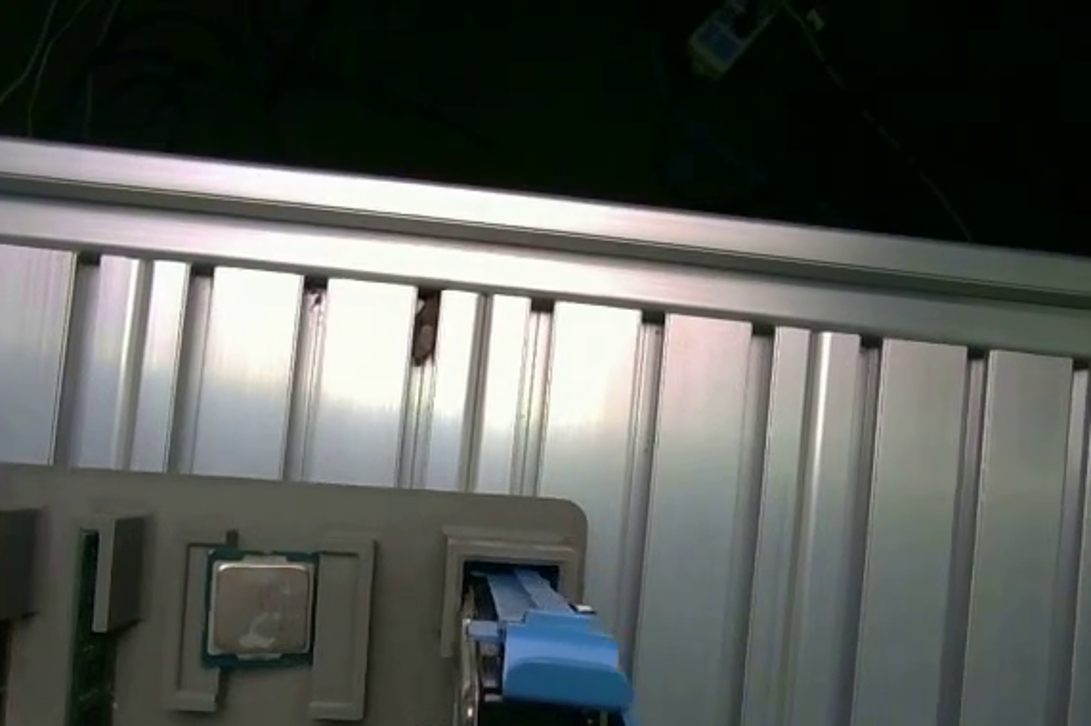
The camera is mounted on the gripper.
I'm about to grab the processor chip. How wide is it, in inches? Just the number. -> 1.3
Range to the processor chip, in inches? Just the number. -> 9.6
